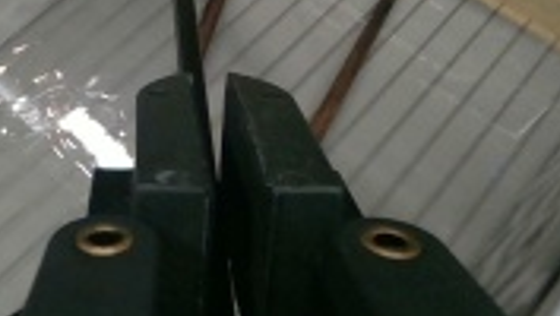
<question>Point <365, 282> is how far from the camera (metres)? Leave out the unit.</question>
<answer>0.067</answer>
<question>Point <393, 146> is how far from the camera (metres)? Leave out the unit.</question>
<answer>0.215</answer>
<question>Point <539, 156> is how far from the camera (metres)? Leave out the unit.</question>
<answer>0.223</answer>
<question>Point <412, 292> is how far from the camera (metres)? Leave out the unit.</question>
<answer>0.067</answer>
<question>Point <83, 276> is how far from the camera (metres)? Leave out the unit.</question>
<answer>0.062</answer>
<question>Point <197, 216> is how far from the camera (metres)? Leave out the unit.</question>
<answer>0.075</answer>
